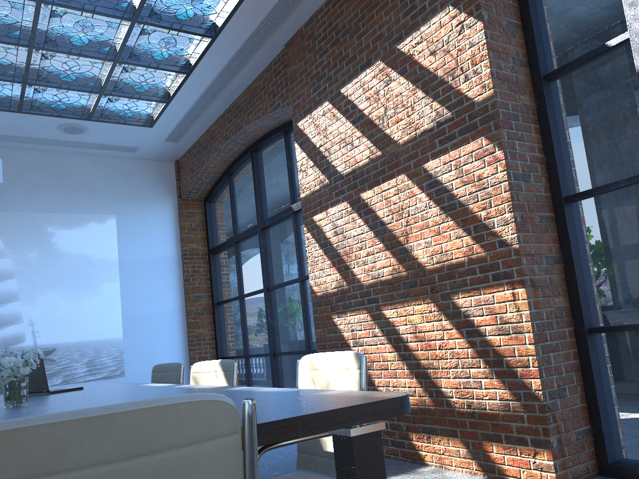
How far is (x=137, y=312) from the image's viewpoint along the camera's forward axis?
317 inches

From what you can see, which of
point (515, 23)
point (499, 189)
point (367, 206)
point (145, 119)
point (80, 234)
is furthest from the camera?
point (80, 234)

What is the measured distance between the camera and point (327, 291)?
5.06 metres

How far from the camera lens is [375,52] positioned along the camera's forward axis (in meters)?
4.41

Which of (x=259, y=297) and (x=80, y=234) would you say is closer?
(x=259, y=297)

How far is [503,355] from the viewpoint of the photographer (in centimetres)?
340

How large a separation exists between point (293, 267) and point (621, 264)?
12.8ft

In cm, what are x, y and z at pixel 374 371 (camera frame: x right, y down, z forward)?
(44, 89, 450)

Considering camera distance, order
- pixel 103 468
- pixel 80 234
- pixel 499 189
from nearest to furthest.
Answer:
1. pixel 103 468
2. pixel 499 189
3. pixel 80 234

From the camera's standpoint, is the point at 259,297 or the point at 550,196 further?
the point at 259,297

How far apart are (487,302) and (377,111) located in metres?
1.82

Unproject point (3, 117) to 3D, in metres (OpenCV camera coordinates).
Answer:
(-3.78, -1.72, 6.61)

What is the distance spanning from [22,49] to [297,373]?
4567 millimetres

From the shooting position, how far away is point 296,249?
6427 mm

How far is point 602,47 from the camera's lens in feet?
10.8

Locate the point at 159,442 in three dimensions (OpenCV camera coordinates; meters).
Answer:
(-0.24, 0.27, 0.84)

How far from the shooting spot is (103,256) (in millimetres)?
7940

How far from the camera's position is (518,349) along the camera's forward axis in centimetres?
331

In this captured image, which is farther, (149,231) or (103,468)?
(149,231)

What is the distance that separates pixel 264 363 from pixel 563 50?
5.12 meters

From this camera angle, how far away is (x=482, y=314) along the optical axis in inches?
139

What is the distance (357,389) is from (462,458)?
6.09 feet

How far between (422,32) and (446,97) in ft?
1.87
